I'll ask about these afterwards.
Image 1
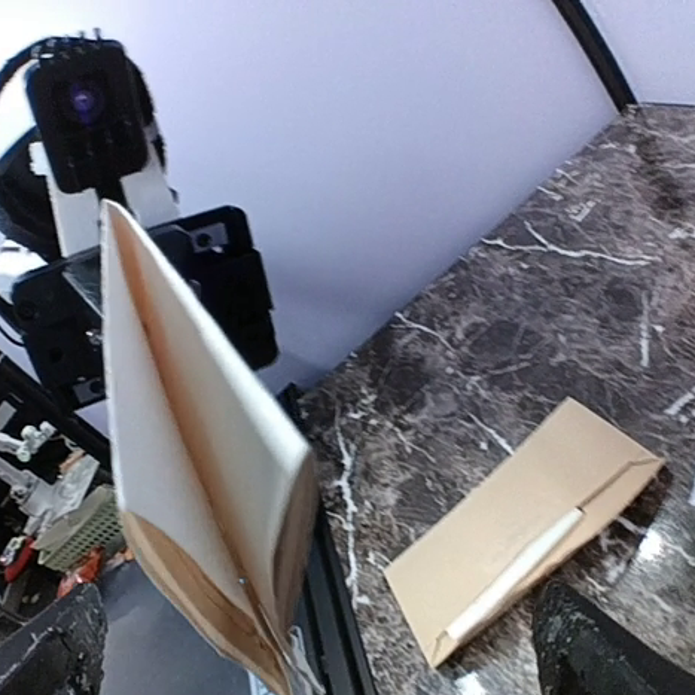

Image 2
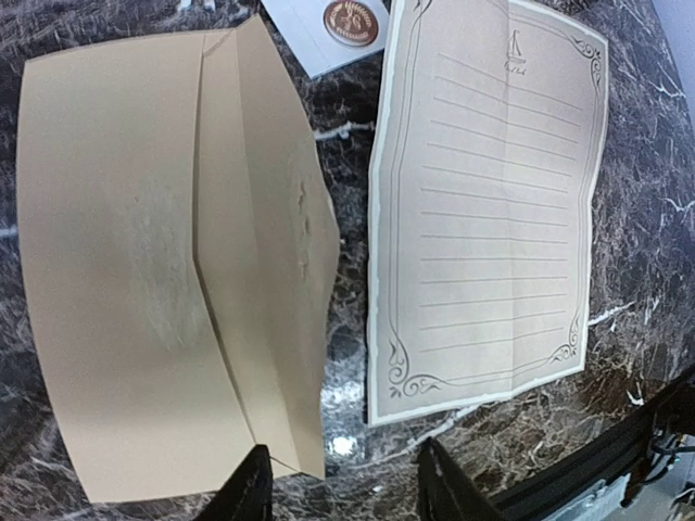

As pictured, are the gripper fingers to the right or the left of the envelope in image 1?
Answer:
left
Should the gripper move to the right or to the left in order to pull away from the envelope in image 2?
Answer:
right
